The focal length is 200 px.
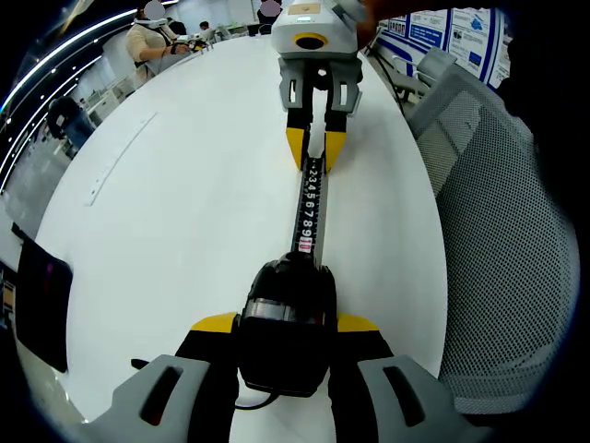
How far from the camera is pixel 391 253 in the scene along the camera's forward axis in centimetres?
17.8

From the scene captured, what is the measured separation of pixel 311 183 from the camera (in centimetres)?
20.4

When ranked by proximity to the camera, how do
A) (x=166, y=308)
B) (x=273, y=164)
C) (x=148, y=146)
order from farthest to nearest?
(x=148, y=146) > (x=273, y=164) > (x=166, y=308)

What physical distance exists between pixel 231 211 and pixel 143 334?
0.182m

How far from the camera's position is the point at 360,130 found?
0.262 metres

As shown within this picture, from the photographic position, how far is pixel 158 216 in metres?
0.215

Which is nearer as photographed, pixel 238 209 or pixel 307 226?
pixel 307 226

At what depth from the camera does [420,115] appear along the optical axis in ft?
0.813

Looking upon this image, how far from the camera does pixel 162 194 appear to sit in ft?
0.760

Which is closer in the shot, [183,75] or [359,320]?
[359,320]

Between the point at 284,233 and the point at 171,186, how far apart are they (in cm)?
17.9

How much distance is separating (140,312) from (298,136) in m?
0.271

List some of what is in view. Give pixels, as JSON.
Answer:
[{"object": "grey mesh chair", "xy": [498, 231]}]

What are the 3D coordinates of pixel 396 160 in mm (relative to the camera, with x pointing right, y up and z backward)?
(146, 91, -231)

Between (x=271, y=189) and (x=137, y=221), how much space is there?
0.648 feet

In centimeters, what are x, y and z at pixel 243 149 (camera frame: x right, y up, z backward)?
(-6.7, 10.8, -25.6)

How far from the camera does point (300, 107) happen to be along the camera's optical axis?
183 mm

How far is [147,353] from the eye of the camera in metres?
0.137
